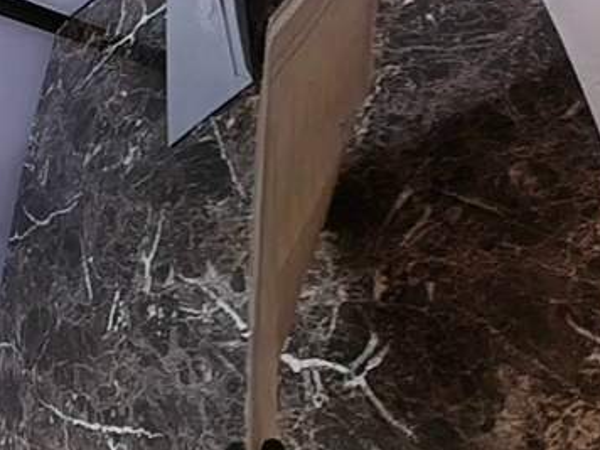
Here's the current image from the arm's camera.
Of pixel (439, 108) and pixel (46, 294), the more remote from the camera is pixel (46, 294).
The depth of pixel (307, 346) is 31.4 cm.
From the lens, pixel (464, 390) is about 24.0 cm away.
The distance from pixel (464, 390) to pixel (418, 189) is 9.8 cm.
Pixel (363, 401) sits 27.8 cm from the camera.
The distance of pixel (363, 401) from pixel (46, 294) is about 48.2 cm.
